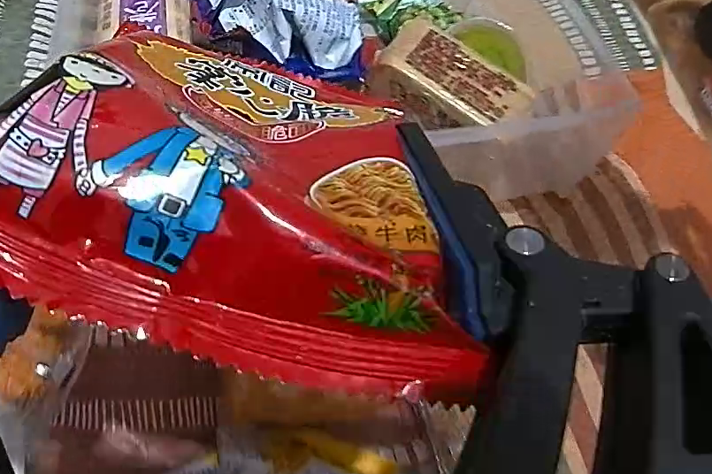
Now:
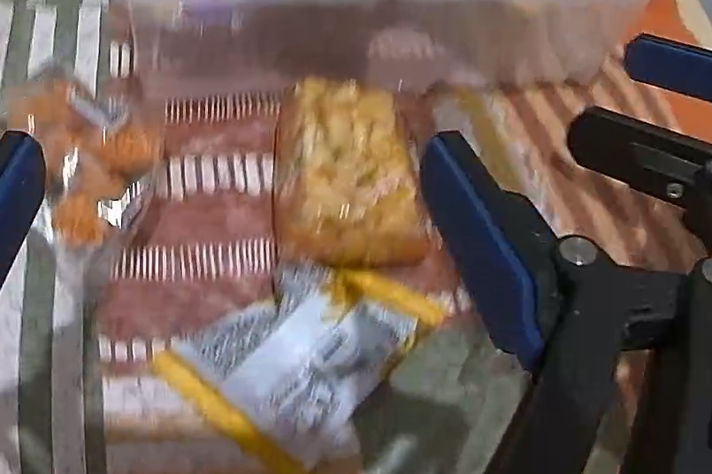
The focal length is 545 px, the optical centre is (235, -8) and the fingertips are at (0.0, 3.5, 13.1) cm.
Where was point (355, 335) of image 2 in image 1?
out of view
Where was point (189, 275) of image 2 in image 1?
[130, 427]
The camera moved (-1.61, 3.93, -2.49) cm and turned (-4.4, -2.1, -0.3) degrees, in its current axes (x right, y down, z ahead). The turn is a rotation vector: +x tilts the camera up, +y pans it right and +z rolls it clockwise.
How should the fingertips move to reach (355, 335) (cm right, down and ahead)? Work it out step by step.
In image 1: out of view, so can't triangulate
Estimated depth ~ 15.0 cm
Right of the camera ~ 3.9 cm
Down from the camera ~ 11.3 cm
Offset = (right, down, depth) - fingertips = (3.9, 11.3, 15.0) - (0.0, 3.5, 13.1) = (3.9, 7.8, 1.9) cm
Between the fingers? no
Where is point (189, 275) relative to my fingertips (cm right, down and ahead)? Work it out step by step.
In image 1: (130, 427)
Lens distortion: too large to triangulate
Estimated depth ~ 18.4 cm
Right of the camera ~ -1.7 cm
Down from the camera ~ 10.6 cm
Offset = (right, down, depth) - fingertips = (-1.7, 10.6, 18.4) - (0.0, 3.5, 13.1) = (-1.7, 7.1, 5.3) cm
Between the fingers? no
